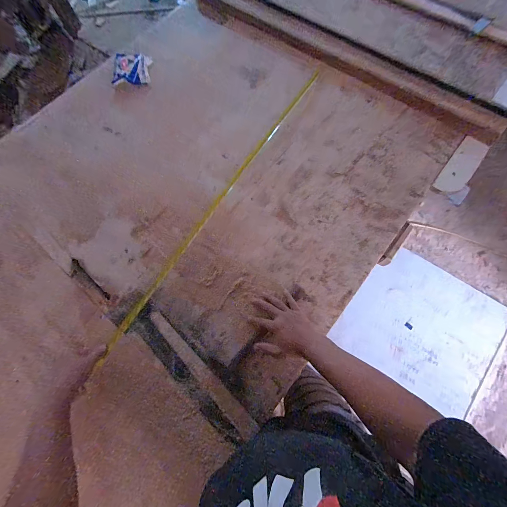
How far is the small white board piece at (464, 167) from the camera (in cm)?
73.5
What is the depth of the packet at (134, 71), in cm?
91.6
